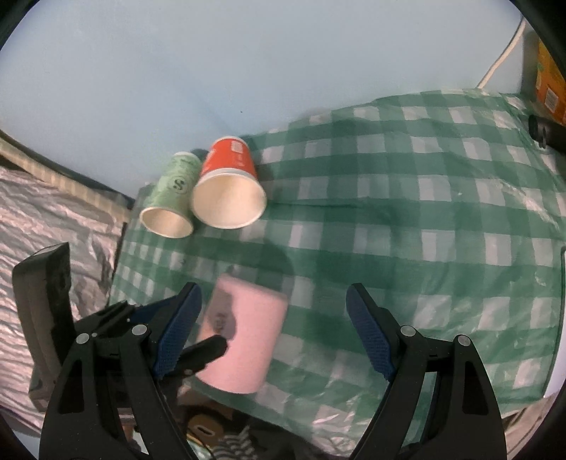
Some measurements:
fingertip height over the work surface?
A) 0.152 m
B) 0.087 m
B
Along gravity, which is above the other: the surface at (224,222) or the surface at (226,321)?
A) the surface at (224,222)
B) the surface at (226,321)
B
